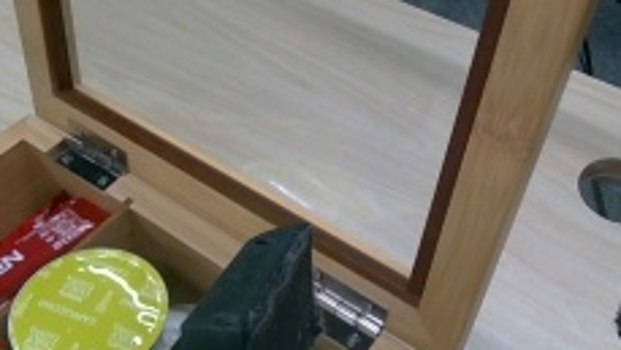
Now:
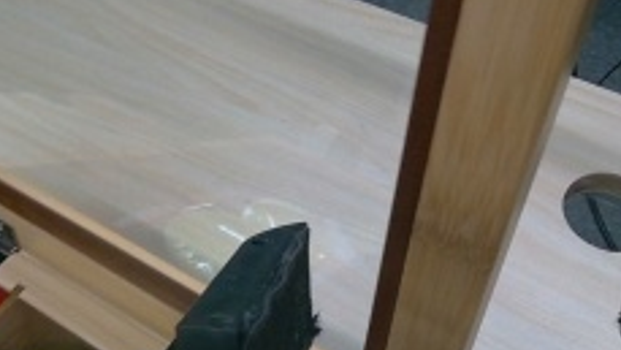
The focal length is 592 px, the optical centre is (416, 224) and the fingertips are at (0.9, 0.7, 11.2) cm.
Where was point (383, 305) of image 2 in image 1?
[439, 205]
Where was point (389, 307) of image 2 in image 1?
[443, 207]
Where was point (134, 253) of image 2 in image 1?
[228, 173]
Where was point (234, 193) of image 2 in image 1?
[289, 156]
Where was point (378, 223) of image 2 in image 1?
[415, 187]
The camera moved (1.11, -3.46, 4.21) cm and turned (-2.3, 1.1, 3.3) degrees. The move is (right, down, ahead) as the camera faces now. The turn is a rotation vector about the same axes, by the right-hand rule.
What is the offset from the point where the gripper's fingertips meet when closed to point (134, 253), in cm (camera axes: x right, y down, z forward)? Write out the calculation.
In image 1: (228, 173)
Lens distortion: small
Corrected for the turn = (228, 173) rotated by (2.3, -1.1, -3.3) degrees = (211, 160)
Parallax in y = 160 − 253 = -93 px
Pixels from centre = 160 − 224 = -64 px
Depth = (focal length × move down − pixels from centre × move ahead) / parallax = (592 × (-3.46) − (-64) × 4.21) / (-93) = (-2048.32 − (-269.44)) / (-93) = -1778.88 / (-93) = 19.1 cm
Right of the camera = (x − centre x) × depth / focal length = (134 − 416) × 19.1 / 592 = -9.1 cm
Down from the camera = (y − centre y) × depth / focal length = (253 − 224) × 19.1 / 592 = 0.9 cm
From the fingertips = (right, down, depth) − fingertips = (-9.1, 0.9, 19.1) − (0.9, 0.7, 11.2) = (-10.0, 0.2, 7.9) cm
Would closing now pinch that exact spot? no
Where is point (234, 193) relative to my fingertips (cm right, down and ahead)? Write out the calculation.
In image 1: (289, 156)
Lens distortion: small
Corrected for the turn = (289, 156) rotated by (2.3, -1.1, -3.3) degrees = (272, 139)
Parallax in y = 139 − 193 = -54 px
Pixels from centre = 139 − 224 = -85 px
Depth = (focal length × move down − pixels from centre × move ahead) / parallax = (592 × (-3.46) − (-85) × 4.21) / (-54) = (-2048.32 − (-357.85)) / (-54) = -1690.47 / (-54) = 31.3 cm
Right of the camera = (x − centre x) × depth / focal length = (234 − 416) × 31.3 / 592 = -9.6 cm
Down from the camera = (y − centre y) × depth / focal length = (193 − 224) × 31.3 / 592 = -1.6 cm
From the fingertips = (right, down, depth) − fingertips = (-9.6, -1.6, 31.3) − (0.9, 0.7, 11.2) = (-10.5, -2.3, 20.1) cm
Would closing now pinch that exact spot? no
